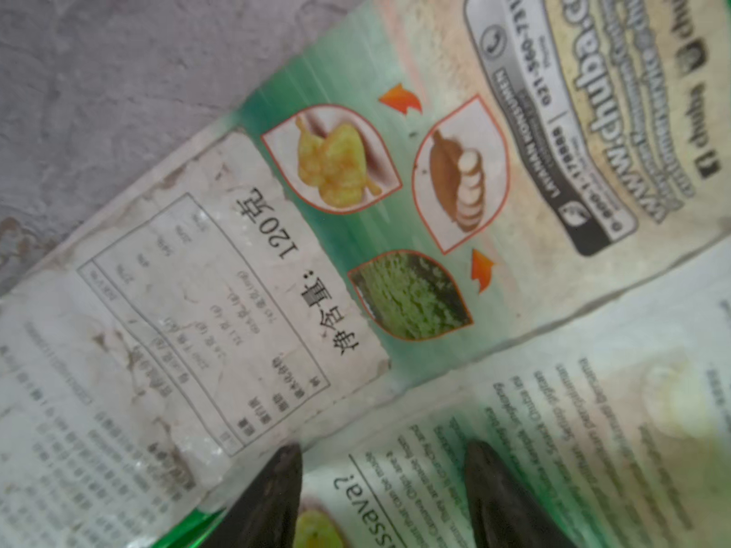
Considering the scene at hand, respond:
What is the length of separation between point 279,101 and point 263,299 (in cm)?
4.8

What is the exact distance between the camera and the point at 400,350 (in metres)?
0.09

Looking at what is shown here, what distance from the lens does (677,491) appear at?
0.08 metres

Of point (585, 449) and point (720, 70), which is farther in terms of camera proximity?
point (585, 449)

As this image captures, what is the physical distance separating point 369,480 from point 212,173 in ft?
0.30

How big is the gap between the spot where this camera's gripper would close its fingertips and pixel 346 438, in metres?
0.01

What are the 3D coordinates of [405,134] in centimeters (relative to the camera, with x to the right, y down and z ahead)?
(1.0, -3.2, 7.6)

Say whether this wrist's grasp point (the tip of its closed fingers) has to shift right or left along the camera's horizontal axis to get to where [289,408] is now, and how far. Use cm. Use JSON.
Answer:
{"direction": "left", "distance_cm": 2.8}

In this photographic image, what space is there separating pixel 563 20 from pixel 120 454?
15.9 centimetres

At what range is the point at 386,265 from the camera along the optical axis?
0.08 metres

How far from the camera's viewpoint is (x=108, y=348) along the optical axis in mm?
93

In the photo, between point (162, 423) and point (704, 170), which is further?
point (162, 423)

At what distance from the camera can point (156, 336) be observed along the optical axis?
92mm

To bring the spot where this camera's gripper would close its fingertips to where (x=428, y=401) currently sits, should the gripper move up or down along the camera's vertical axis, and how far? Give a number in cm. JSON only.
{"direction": "up", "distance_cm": 1.8}

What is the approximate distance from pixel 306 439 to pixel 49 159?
101mm

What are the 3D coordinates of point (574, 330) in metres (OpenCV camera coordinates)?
(0.056, 0.014, 0.078)

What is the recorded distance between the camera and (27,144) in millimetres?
89

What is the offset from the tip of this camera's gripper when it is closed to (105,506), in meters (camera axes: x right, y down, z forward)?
(-0.085, 0.014, 0.003)

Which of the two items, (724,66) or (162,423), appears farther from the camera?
(162,423)

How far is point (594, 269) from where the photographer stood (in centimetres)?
7.5

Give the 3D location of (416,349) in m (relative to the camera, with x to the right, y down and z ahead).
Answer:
(0.015, 0.020, 0.085)

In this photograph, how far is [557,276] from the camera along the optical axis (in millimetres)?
76

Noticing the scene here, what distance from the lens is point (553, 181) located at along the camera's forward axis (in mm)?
72

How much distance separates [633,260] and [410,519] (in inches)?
3.65

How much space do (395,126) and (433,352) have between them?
56 mm
